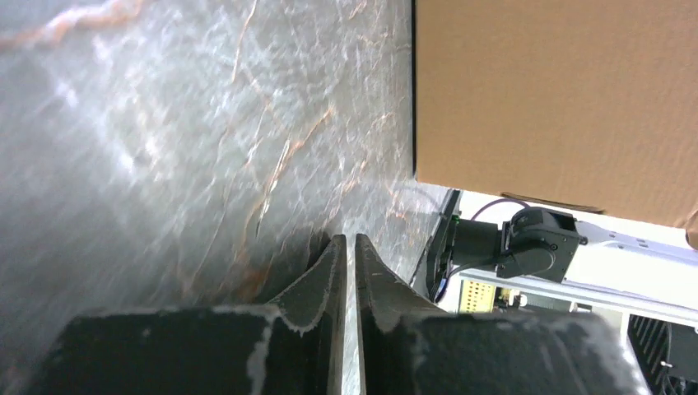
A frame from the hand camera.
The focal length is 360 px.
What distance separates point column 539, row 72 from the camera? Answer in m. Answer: 0.200m
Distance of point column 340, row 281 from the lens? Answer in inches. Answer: 3.9in
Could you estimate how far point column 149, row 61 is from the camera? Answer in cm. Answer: 6.4cm
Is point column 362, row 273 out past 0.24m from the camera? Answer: no
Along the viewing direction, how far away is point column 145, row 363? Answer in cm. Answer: 3.0cm
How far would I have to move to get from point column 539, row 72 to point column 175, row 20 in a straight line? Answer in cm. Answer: 19.6cm
